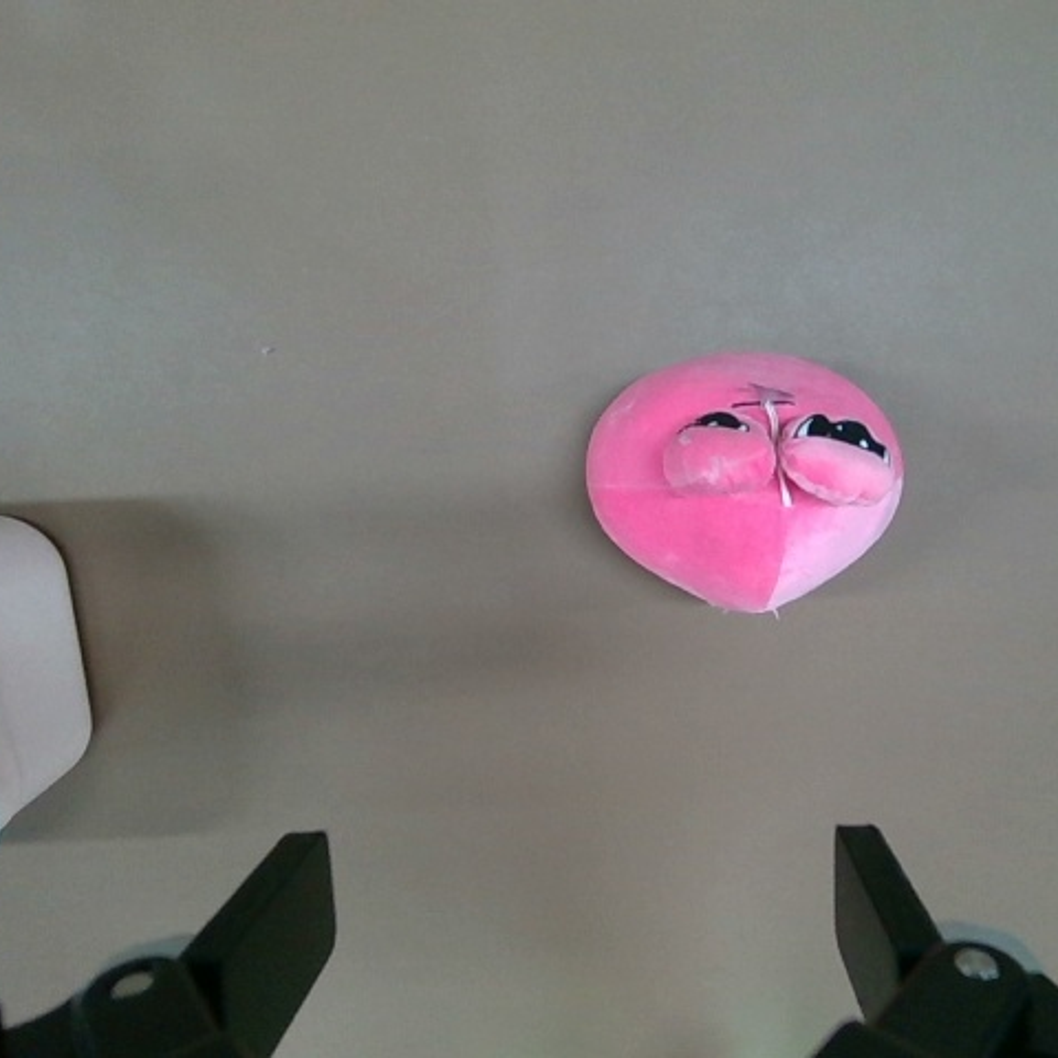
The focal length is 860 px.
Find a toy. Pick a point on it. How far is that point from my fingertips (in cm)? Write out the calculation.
Where the fingertips would meet: at (586, 843), depth ≈ 16.4 cm
Toy: at (741, 468), depth ≈ 38.8 cm
Forward = object depth - fingertip depth = 38.8 - 16.4 = 22.4 cm
Right of the fingertips ≈ 5.6 cm
Down from the fingertips ≈ -8.9 cm
Total distance = √(forward² + right² + down²) = √(22.4² + 5.6² + (-8.9)²) = 24.7 cm
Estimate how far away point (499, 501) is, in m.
0.590
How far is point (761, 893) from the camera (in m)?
0.642
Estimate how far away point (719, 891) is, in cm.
64.2
